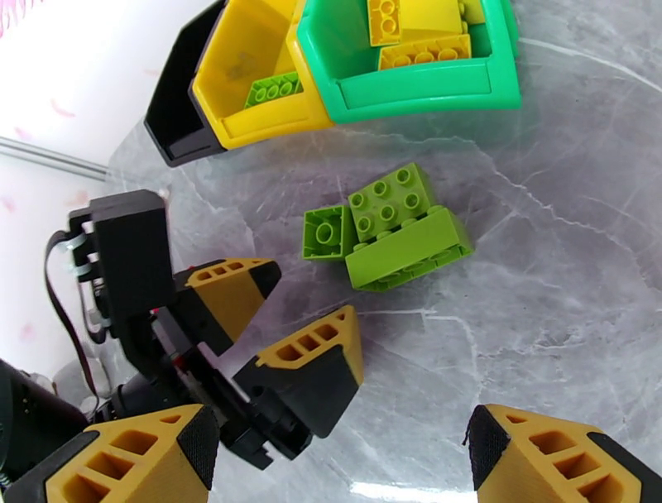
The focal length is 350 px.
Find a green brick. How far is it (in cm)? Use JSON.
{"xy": [400, 196], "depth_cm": 19.2}
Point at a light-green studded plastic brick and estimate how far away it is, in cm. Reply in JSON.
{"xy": [329, 232], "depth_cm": 22.3}
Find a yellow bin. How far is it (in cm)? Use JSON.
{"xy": [253, 45], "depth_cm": 28.4}
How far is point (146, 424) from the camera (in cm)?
7.1
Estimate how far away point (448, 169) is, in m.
0.198
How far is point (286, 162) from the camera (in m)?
0.281
